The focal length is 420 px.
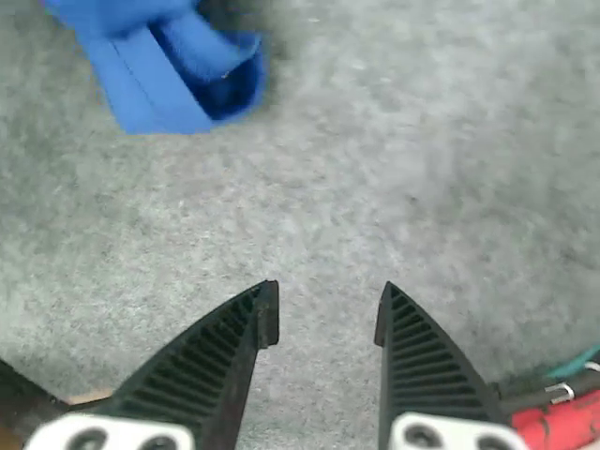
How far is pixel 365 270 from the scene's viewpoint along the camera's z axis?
0.805ft

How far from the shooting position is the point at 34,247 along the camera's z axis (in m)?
0.23

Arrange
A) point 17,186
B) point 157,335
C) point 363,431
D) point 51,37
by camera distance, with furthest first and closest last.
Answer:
1. point 363,431
2. point 157,335
3. point 17,186
4. point 51,37

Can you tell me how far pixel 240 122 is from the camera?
0.21 meters

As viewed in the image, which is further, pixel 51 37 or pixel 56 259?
pixel 56 259

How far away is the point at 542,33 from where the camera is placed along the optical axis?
20.7 centimetres

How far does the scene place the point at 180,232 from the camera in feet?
0.76

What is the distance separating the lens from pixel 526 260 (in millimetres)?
247

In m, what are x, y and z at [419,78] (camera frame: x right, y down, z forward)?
(0.055, -0.073, 0.211)

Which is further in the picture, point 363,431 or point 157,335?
point 363,431

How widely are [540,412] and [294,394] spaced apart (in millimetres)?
145

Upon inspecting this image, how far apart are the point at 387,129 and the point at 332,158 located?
0.03m

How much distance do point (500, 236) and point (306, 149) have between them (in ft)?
0.40

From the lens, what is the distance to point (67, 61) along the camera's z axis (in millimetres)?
202

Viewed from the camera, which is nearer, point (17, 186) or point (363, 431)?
point (17, 186)

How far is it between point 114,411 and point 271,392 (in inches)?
8.19

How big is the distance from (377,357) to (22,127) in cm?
23.4

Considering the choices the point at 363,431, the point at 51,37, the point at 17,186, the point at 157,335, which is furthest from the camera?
the point at 363,431

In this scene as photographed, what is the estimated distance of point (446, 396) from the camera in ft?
0.28

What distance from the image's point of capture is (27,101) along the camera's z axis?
0.680 feet

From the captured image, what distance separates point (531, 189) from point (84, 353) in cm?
27.7

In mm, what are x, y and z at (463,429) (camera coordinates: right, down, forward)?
(27, 35, 74)

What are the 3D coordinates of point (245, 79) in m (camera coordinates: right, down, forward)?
(-0.030, -0.068, 0.198)
